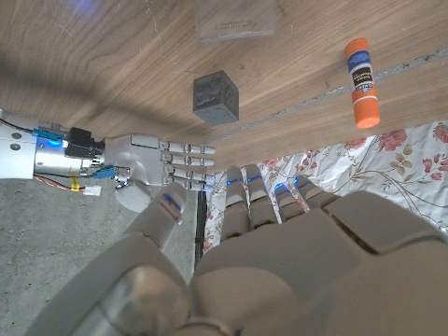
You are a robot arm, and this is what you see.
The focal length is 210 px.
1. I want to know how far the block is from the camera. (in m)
0.315 m
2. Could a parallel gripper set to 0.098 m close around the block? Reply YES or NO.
YES
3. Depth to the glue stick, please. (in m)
0.259 m
